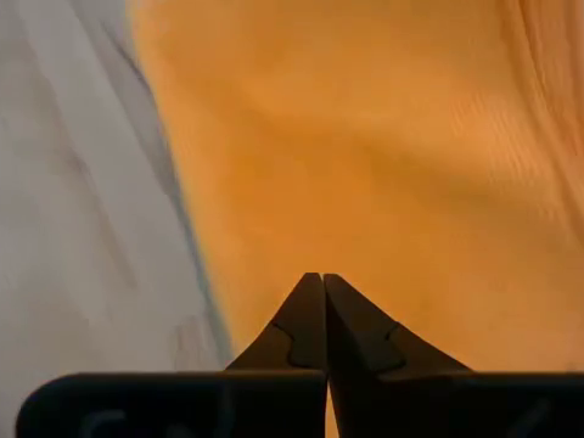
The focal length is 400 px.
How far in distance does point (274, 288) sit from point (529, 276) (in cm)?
13.7

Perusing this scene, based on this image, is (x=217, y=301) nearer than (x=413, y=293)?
No

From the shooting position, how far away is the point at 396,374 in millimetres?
57

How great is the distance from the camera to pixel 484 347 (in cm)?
20.0

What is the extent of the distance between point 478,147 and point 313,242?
0.107 m

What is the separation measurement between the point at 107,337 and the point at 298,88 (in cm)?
20.7

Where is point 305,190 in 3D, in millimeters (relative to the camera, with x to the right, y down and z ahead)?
(9, -17, 241)

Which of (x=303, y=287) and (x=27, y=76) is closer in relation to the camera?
(x=303, y=287)

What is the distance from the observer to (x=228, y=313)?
0.784ft

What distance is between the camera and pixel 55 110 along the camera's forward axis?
1.012 ft

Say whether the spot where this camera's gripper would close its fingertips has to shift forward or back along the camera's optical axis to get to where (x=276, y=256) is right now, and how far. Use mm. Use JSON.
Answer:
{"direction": "forward", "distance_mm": 128}

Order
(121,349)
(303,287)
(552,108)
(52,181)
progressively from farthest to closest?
(52,181), (121,349), (552,108), (303,287)

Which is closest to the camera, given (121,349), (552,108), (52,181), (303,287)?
(303,287)

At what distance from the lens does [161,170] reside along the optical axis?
27.3 centimetres

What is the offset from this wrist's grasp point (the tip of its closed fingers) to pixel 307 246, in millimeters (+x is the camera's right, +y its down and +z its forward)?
(-1, -3, 125)

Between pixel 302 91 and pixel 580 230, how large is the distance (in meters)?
0.174

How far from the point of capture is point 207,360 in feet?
0.790

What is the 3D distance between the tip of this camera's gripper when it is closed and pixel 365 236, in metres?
0.122

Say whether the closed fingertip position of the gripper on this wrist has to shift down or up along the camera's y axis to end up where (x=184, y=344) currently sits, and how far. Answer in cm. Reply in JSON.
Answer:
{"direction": "down", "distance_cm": 6.0}

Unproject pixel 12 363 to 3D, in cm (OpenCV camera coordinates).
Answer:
(-20.0, 10.3, 27.8)

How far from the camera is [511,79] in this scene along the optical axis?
22.0 centimetres

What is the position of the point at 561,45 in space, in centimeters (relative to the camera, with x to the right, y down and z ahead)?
(14.7, -9.5, 21.4)

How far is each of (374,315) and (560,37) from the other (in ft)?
0.732

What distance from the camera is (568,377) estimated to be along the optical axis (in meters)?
0.036

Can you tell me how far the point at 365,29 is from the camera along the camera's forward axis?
0.246 metres

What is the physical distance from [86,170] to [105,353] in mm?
132

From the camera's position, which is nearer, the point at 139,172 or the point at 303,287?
the point at 303,287
